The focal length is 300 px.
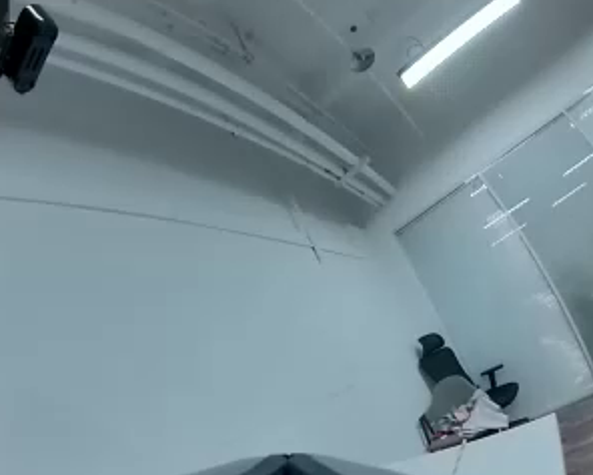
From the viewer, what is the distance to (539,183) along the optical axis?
235.1cm

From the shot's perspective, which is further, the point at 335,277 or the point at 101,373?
the point at 335,277

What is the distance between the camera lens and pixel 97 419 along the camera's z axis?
0.691m

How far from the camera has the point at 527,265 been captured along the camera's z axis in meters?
2.315

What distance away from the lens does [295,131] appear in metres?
2.125

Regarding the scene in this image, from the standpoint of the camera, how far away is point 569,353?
1.913 meters

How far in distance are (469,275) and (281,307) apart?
6.607ft

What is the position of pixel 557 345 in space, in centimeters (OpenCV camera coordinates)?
(227.0, 81.7, 199.8)

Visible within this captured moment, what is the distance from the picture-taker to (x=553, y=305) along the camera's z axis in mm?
2100

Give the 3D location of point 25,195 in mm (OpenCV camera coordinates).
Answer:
(-1074, -220, 988)

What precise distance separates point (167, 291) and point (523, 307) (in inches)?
110.32

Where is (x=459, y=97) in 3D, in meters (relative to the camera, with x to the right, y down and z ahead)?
(1.678, -1.526, 2.926)

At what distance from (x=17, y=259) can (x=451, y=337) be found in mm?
3174

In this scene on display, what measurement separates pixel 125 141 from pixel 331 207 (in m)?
2.021

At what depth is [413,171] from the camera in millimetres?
3173

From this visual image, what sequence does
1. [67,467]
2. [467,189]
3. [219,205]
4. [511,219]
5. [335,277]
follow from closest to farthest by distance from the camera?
[67,467], [219,205], [335,277], [511,219], [467,189]

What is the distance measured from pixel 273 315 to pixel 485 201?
2.368 m

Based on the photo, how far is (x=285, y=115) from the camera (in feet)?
6.286

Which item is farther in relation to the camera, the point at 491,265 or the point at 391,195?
the point at 391,195

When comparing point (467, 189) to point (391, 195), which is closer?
point (467, 189)

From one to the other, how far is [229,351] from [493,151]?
9.735 ft

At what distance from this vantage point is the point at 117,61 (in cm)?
125.1

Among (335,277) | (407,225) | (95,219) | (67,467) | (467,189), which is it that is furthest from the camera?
(407,225)
